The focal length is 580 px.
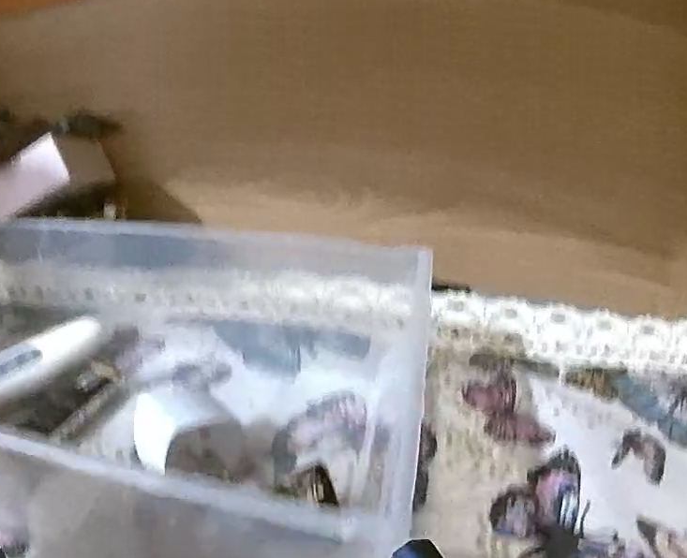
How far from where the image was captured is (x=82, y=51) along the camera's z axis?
35.7cm

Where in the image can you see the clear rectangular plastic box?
(212, 521)

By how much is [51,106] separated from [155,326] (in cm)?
19.5

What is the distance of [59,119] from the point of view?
38.2 cm

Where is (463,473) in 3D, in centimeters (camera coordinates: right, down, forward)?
(5.7, 8.4, 24.8)

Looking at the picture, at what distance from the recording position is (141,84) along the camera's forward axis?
1.211 ft

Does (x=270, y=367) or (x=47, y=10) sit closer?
(x=270, y=367)

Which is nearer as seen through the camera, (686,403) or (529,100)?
(686,403)

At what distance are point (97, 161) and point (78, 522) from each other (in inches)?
11.01

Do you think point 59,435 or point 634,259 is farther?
point 634,259

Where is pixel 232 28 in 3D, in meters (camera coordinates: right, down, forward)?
(-0.061, -0.165, 0.349)

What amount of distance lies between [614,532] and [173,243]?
0.256 m

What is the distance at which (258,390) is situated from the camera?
0.286m

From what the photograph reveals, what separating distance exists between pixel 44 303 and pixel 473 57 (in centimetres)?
31.3

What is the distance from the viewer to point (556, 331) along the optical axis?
1.097 feet

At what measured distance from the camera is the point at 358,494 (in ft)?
0.762

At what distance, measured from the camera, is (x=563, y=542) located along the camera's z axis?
0.709ft

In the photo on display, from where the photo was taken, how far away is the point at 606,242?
390 mm
